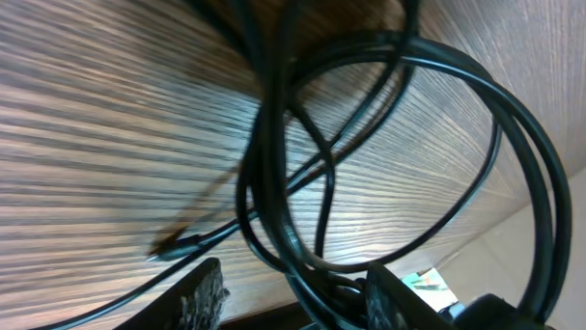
Length of the straight line joining pixel x=285, y=309 and pixel x=393, y=220? I need it in inches. Leave out the unit.
Answer:
6.6
Length of the straight line joining pixel x=518, y=219 and pixel x=209, y=263? I need it in inches. Leave out the unit.
Answer:
32.1
Length of the straight line joining pixel x=517, y=239 and pixel x=270, y=44? I need it in inches. Leave out the unit.
Answer:
32.3
